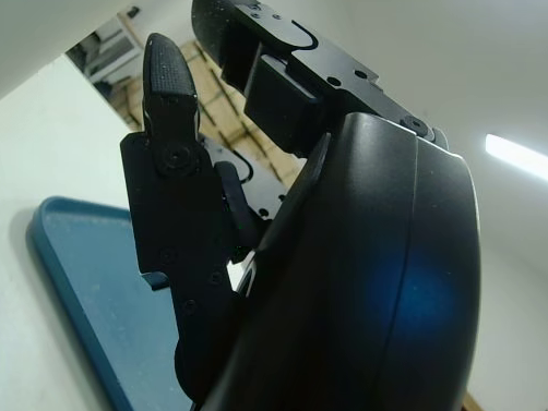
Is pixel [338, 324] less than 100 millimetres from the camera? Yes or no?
Yes.
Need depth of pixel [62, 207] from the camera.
Roughly 245 millimetres.
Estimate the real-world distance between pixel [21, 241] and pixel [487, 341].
Roughly 3827 millimetres.
